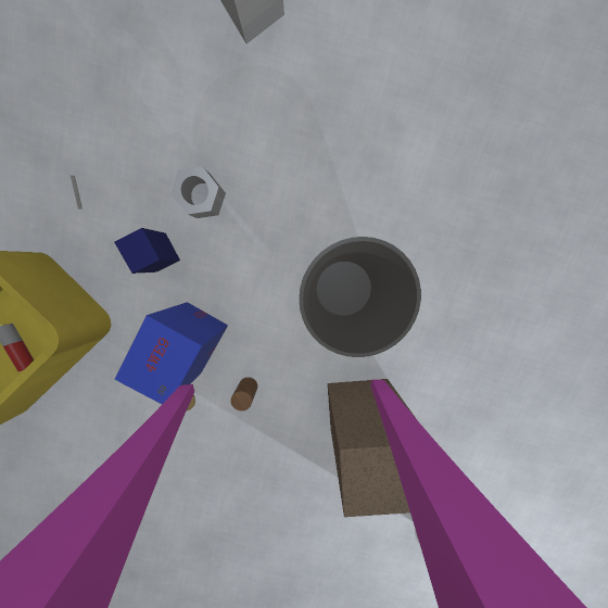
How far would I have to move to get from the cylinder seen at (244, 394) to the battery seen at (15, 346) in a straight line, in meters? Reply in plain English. roughly 0.25 metres
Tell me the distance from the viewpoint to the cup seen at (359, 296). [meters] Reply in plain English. 0.25 metres from the camera.
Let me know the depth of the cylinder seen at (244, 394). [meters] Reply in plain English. It's 0.24 metres away.
